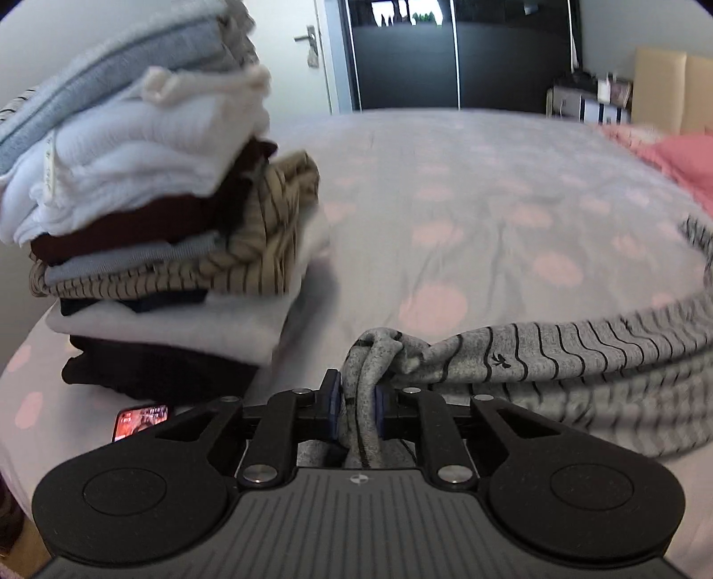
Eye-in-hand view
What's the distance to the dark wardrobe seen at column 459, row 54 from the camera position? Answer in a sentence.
Relative to the camera, the dark wardrobe seen at column 459, row 54 sits at a depth of 1799 millimeters.
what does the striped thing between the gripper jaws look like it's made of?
It looks like soft knitted fabric.
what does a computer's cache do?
It keeps recently or often used data close by so it can be fetched faster.
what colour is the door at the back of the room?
The door is white.
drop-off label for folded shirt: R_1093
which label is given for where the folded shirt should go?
The folded shirt should go to R_1093.
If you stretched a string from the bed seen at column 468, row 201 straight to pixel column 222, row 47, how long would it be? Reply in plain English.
Straight-line distance, the bed seen at column 468, row 201 to pixel column 222, row 47: 469 millimeters.
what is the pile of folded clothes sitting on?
on the bed
